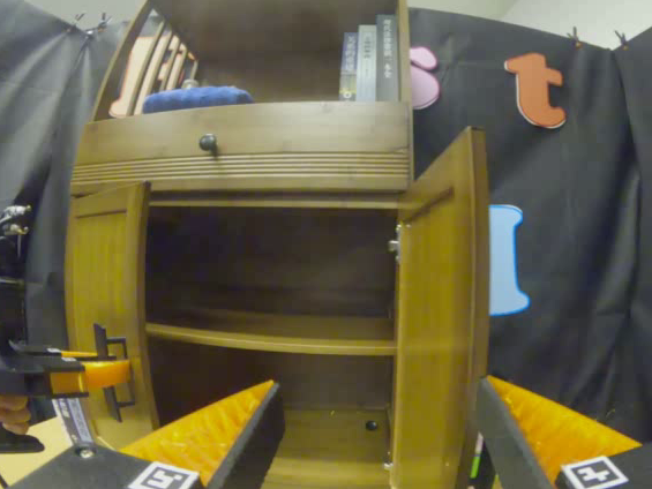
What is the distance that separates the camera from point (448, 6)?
195.9cm

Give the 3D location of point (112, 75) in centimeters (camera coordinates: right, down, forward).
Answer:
(-43.8, -36.7, 57.6)

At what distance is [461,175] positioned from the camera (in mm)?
221

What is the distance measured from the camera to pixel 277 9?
28.32 inches

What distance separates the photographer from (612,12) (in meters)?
0.84

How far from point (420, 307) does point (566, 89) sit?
3.314 feet

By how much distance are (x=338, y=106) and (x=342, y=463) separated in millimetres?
727

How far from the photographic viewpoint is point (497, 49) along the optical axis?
35.11 inches

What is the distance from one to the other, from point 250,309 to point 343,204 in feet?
1.71

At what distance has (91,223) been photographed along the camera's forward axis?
0.51 metres

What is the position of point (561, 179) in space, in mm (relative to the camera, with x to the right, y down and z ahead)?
(623, -198, 832)

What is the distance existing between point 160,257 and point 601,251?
3.783ft

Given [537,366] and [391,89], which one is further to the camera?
[537,366]

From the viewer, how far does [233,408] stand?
0.427ft

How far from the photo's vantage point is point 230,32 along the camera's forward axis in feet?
2.66

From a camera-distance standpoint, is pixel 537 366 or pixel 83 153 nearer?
pixel 83 153
